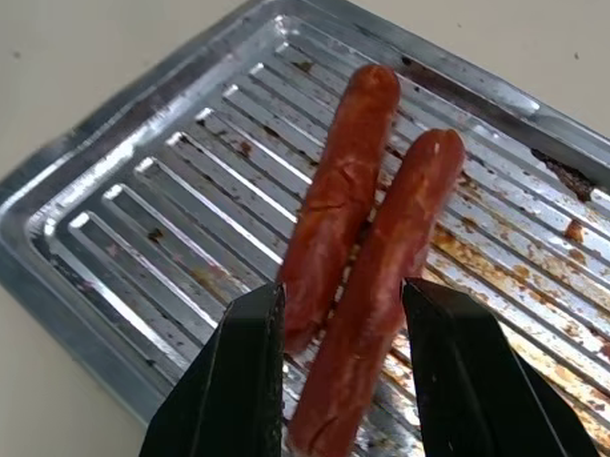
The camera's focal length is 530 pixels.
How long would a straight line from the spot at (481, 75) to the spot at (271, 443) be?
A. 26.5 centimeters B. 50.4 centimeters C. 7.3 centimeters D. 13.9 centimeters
D. 13.9 centimeters
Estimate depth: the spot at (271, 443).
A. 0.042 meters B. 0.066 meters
B. 0.066 meters
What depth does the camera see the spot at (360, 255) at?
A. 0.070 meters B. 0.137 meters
B. 0.137 meters
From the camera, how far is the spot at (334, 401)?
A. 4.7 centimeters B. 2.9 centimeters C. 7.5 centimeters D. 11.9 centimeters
D. 11.9 centimeters
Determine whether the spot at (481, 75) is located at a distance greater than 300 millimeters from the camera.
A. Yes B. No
B. No
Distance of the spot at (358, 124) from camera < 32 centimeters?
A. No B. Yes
B. Yes
